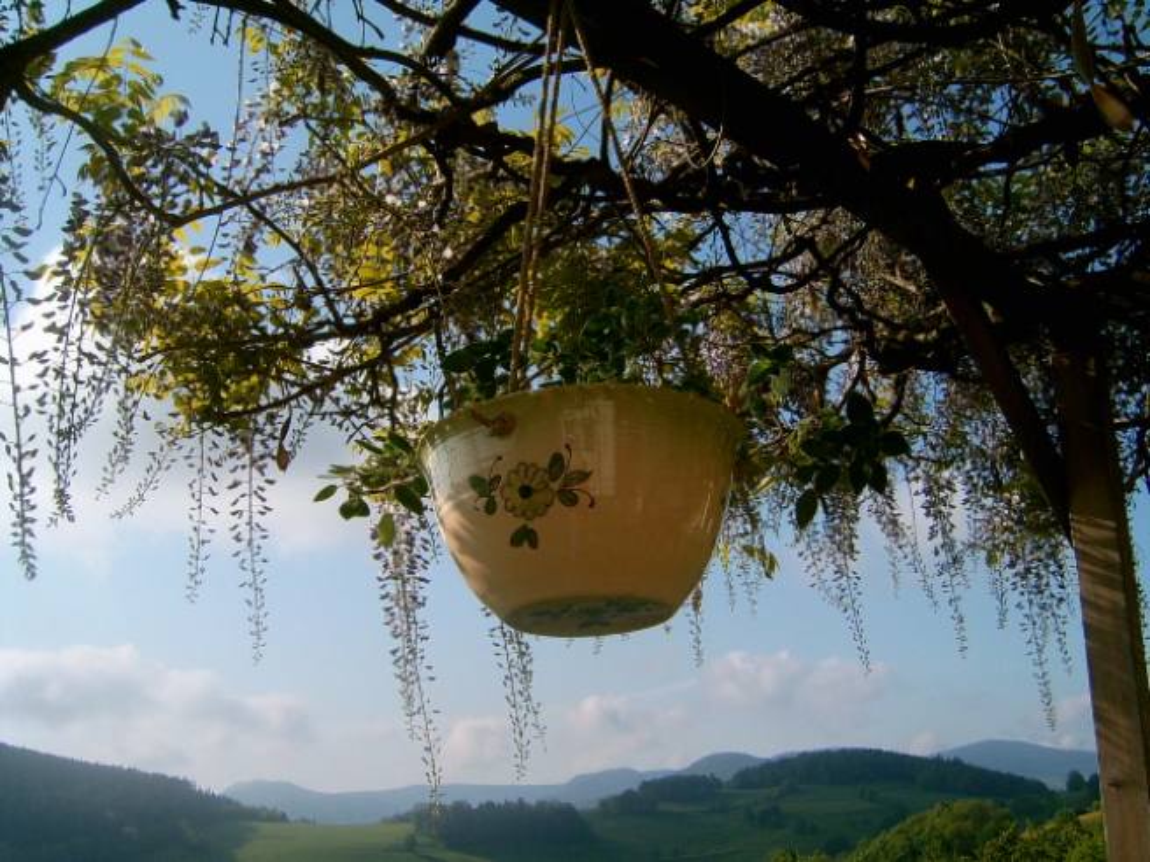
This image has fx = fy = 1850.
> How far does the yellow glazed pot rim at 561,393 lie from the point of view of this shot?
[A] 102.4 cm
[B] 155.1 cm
[B] 155.1 cm
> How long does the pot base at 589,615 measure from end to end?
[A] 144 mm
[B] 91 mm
[A] 144 mm
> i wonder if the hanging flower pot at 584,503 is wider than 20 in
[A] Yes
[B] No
[B] No
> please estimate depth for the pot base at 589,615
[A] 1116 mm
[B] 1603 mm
[B] 1603 mm
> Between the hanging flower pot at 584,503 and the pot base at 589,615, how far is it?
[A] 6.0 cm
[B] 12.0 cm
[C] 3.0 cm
[B] 12.0 cm
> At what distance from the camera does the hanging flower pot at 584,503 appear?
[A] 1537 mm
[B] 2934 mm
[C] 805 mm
[A] 1537 mm
